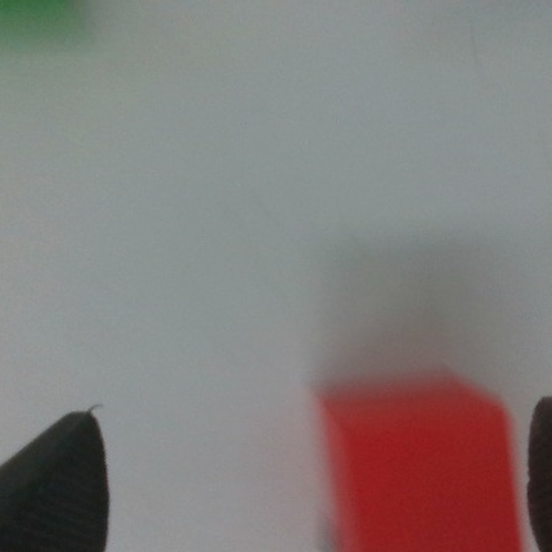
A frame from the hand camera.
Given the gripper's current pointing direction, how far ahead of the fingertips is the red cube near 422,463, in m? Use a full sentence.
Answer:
In the gripper's forward direction, the gap from the tips to the red cube near 422,463 measures 0.062 meters.
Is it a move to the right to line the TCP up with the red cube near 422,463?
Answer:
yes
